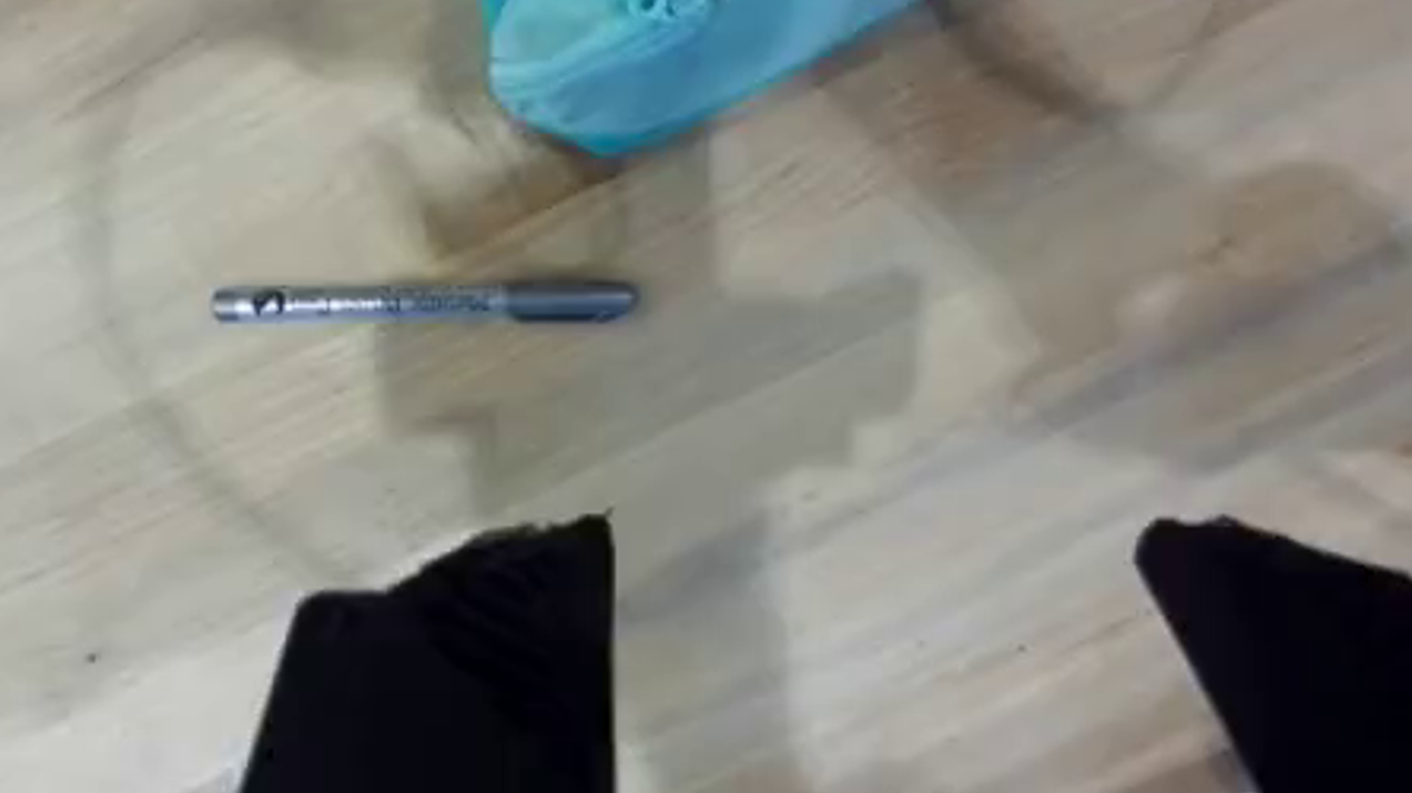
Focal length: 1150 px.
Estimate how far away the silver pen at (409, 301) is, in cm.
39.2
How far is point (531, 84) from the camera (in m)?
0.34
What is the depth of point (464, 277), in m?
0.40
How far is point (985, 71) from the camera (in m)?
0.41
